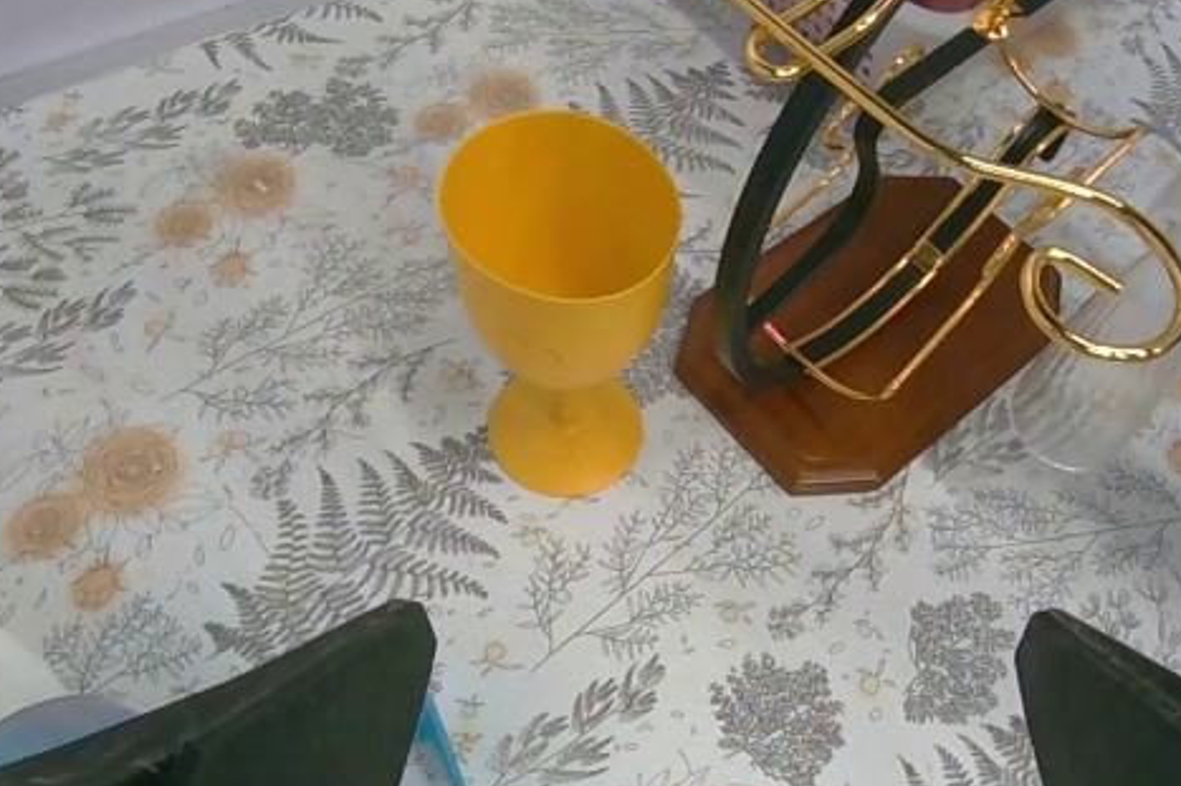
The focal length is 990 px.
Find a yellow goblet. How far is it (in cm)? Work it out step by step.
Location: (560, 211)
Edges: (474, 321), (669, 278)
Size in pixels = √((669 - 474)² + (321 - 278)²) = 200 px
Actual size ≈ 7.2 cm
Distance = focal length × actual size / size in pixels = 990 × 7.2 / 200 = 35.6 cm
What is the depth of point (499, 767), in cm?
41.4
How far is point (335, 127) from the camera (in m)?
0.540
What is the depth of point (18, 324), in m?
0.465
